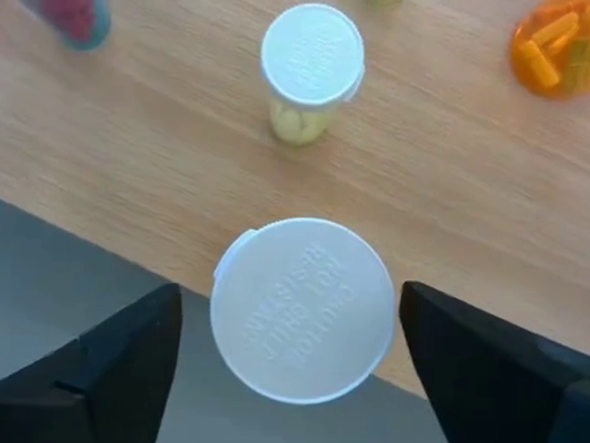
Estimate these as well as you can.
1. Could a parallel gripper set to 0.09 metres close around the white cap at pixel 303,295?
yes
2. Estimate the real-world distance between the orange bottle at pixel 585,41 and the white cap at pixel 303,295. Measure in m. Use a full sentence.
A straight line from the orange bottle at pixel 585,41 to the white cap at pixel 303,295 would be 0.131 metres long.
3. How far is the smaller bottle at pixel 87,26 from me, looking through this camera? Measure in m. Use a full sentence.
The distance between the camera and the smaller bottle at pixel 87,26 comes out to 0.158 metres.
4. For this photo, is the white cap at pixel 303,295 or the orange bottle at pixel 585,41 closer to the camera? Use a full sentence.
Checking the white cap at pixel 303,295 against the orange bottle at pixel 585,41, the one with less depth is the white cap.
